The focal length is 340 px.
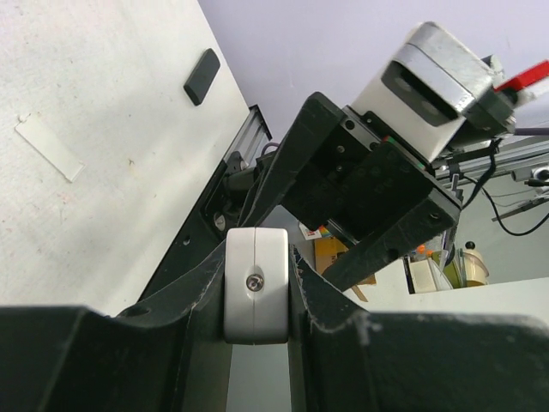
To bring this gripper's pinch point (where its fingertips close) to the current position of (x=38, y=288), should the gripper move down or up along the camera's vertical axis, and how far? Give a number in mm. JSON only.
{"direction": "down", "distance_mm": 45}

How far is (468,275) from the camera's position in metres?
2.639

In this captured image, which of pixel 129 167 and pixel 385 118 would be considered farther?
pixel 129 167

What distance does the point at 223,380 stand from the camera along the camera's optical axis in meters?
0.110

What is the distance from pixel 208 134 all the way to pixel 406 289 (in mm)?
2349

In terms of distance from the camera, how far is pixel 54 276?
0.278 metres

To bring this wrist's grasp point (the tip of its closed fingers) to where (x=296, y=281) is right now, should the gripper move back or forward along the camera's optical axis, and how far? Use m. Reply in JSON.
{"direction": "back", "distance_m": 0.052}

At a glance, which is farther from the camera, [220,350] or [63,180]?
[63,180]

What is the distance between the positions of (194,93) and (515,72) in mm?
667

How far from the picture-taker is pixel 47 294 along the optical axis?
0.269 m

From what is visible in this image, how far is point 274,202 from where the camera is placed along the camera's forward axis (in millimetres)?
208

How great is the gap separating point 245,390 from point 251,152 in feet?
1.474

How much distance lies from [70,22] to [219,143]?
0.287 m

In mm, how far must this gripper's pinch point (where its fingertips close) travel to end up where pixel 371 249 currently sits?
84

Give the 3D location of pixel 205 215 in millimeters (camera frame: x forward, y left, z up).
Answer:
(503, 100, -9)

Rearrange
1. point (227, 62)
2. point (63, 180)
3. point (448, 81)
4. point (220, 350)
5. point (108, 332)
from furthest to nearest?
1. point (227, 62)
2. point (63, 180)
3. point (448, 81)
4. point (220, 350)
5. point (108, 332)

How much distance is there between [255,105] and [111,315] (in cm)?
59.5

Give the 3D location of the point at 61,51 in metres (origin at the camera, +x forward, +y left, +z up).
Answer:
(0.335, 0.212, 0.158)

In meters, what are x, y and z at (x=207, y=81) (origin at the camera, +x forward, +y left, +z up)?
(0.585, 0.114, 0.222)

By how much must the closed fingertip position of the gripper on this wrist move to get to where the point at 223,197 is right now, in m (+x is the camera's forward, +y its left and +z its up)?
(0.395, 0.074, 0.036)

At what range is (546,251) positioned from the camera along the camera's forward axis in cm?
261.4

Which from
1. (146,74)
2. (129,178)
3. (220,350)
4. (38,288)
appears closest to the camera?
(220,350)

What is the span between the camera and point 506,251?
2.720 metres

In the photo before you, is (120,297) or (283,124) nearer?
(120,297)

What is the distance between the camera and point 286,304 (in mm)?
99

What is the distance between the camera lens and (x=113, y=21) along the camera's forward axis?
41.6 centimetres

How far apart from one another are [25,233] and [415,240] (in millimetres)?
288
